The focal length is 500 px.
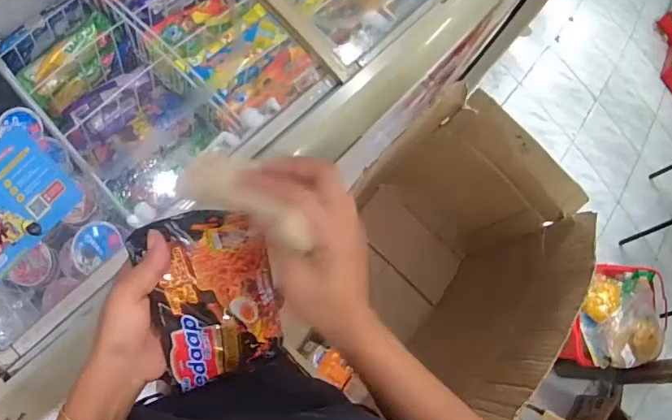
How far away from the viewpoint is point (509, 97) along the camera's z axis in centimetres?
177.7

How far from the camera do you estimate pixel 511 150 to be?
671 mm

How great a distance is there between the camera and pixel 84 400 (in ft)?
0.996

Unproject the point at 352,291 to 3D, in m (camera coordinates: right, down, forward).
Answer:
(0.012, 0.054, 0.332)

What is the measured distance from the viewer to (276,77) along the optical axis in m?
0.763

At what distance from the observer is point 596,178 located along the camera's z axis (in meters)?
1.812

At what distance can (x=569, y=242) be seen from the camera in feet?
2.192

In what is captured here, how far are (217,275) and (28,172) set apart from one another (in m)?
0.273

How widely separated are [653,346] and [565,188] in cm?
98.7

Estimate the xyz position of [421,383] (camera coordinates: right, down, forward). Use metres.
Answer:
(0.069, 0.126, 0.355)

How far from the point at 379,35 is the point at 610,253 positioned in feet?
5.227

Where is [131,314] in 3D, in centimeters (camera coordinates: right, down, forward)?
(-13.9, 7.4, 31.8)

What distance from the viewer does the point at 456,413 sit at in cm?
36.4

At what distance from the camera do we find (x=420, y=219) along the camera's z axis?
958 mm

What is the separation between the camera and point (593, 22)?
6.632 feet
